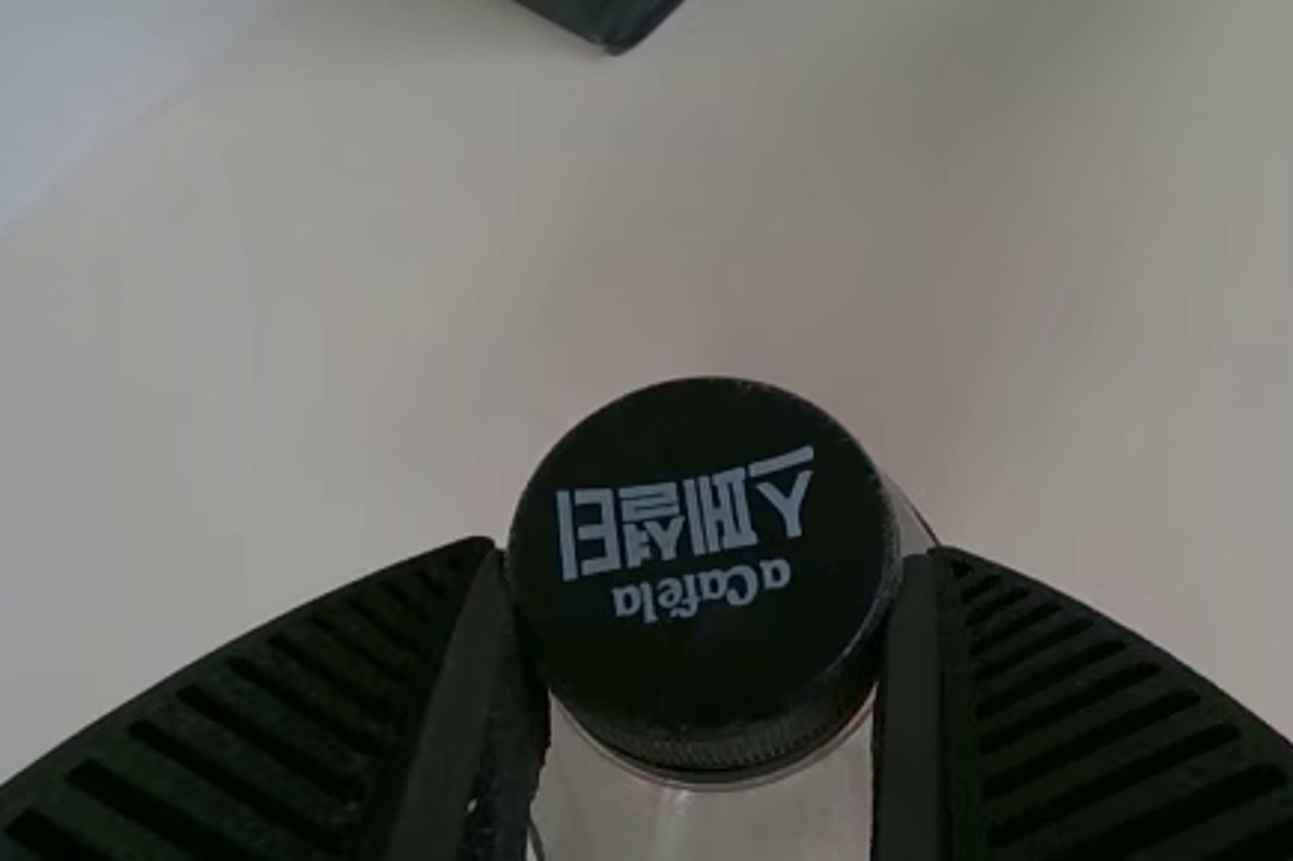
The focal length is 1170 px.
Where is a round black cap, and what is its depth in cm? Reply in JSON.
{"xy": [707, 558], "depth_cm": 11.6}
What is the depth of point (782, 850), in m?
0.128
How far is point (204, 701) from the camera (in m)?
0.096
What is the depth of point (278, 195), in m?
0.416
